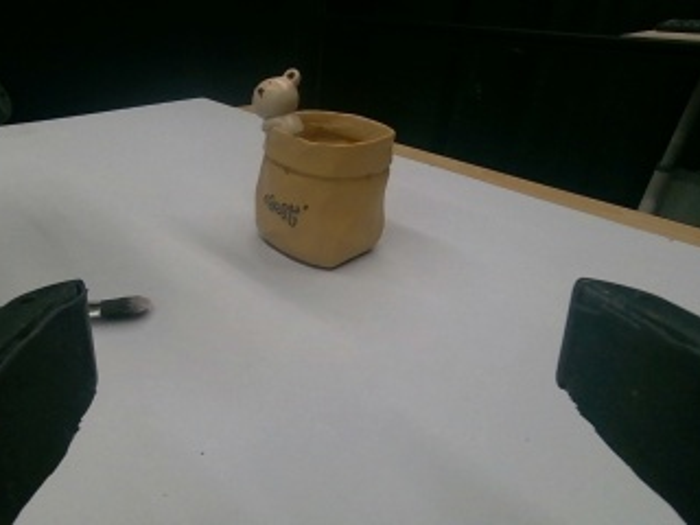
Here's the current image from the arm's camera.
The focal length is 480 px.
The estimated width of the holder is 0.076 metres.
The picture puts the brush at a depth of 0.242 metres.
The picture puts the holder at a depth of 0.266 metres.
